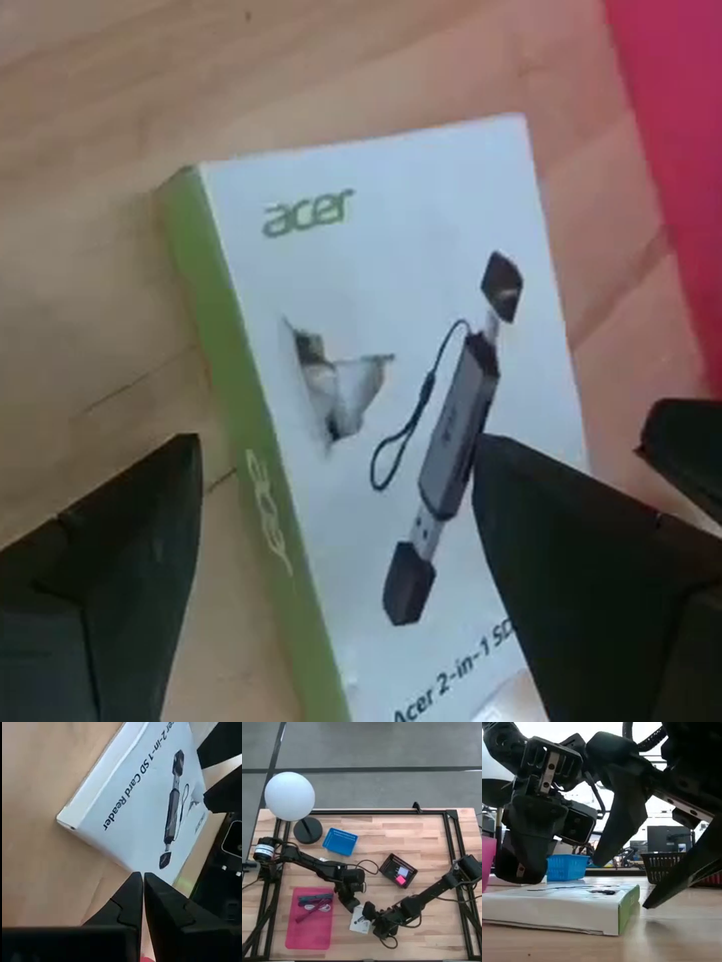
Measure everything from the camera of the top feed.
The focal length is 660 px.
> To aim straight at the white box located at column 404, row 410, how far up or down in the gripper's frame should the gripper travel? No need to be exact. Spell it out.
Up by three millimetres
> Where does the white box located at column 404, row 410 sit, left or right, with respect to the gripper?
Right
> Guess how far the white box located at column 404, row 410 is from the lens. No need to be exact. Spell it out.
One hundred twenty-two millimetres
